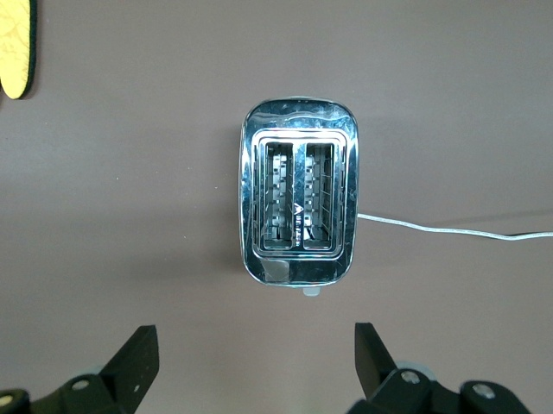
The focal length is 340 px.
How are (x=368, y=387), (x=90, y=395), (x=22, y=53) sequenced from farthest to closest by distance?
(x=22, y=53), (x=368, y=387), (x=90, y=395)

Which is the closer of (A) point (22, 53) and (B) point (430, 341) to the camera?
(A) point (22, 53)

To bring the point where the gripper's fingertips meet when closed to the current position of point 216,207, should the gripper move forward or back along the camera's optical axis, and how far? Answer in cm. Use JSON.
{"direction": "forward", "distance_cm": 44.9}

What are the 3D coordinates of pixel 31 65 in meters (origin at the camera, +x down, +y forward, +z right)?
(-0.247, 0.572, -0.427)

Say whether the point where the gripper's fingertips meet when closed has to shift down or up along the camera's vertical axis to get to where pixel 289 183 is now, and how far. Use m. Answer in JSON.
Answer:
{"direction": "up", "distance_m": 0.094}

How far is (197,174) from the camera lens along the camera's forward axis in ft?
1.982

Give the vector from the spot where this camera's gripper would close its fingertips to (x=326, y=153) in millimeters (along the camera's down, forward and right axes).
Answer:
(-133, 289, 75)

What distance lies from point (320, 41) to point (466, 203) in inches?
15.52

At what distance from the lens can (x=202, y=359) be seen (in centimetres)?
65.5

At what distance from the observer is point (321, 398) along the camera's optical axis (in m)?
0.669

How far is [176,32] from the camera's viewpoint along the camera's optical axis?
57.5 cm

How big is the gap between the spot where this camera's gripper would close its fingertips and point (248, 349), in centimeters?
53.7

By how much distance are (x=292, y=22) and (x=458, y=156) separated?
380 mm

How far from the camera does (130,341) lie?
0.145 metres

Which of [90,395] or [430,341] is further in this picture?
[430,341]

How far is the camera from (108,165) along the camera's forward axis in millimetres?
601

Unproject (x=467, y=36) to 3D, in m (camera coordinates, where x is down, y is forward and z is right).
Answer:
(-0.301, 0.578, 0.330)

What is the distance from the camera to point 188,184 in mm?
606

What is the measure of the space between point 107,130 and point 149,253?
0.234 meters

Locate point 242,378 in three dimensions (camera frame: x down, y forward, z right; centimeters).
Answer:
(33.8, 66.1, -7.2)

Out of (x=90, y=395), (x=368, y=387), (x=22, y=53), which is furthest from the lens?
(x=22, y=53)

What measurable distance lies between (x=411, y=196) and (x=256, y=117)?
34.8 centimetres

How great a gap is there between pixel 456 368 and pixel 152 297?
61.5 centimetres

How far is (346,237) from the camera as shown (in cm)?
44.5

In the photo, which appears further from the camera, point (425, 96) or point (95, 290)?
point (95, 290)

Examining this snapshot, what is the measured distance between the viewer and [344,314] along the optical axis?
0.645m

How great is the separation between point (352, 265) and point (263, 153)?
0.314m
